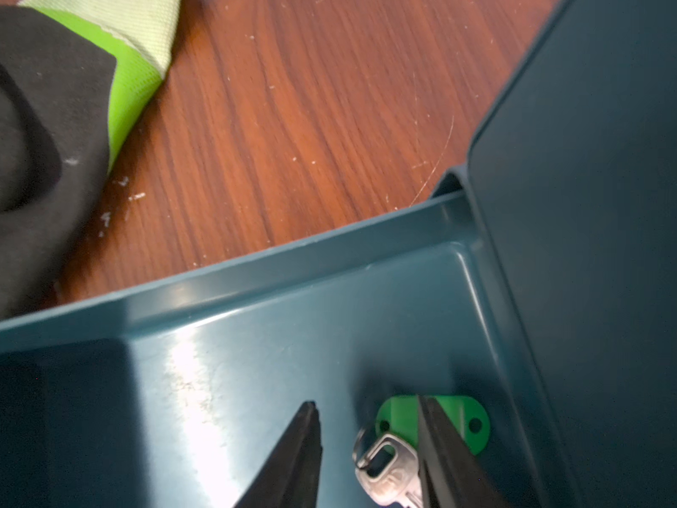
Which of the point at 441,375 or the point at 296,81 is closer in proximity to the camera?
the point at 441,375

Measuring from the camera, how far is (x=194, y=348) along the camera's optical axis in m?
0.134

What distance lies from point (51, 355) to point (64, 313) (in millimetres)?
54

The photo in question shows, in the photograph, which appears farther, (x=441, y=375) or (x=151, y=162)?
(x=151, y=162)

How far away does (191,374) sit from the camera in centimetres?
13.2

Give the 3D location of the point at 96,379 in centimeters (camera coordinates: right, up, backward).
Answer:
(-10.5, -5.1, -13.0)

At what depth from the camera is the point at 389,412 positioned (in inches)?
4.57

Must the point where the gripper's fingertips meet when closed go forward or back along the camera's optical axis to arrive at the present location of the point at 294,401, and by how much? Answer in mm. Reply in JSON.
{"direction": "forward", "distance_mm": 36}

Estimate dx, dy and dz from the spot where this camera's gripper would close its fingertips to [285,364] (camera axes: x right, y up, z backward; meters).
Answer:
(-0.030, 0.003, -0.040)

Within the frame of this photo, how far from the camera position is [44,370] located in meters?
0.129

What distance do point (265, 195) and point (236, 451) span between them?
0.113 meters

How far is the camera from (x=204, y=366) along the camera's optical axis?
0.436ft

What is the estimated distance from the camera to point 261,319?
0.138 metres

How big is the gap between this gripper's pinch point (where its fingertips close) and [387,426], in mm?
33

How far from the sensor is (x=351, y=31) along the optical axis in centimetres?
18.7

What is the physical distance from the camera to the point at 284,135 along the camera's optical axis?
16.6cm

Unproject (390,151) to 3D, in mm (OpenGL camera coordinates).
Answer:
(31, 56, -167)

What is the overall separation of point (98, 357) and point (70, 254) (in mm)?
48

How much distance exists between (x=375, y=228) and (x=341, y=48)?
0.142 meters

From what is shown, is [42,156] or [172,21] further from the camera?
[172,21]

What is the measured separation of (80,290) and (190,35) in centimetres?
14.9

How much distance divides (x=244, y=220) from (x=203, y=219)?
20mm

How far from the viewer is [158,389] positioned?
0.427 feet

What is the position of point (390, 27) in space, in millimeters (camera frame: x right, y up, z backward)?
(36, 142, -190)

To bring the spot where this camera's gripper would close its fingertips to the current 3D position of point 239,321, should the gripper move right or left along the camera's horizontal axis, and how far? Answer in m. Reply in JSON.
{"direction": "left", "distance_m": 0.052}
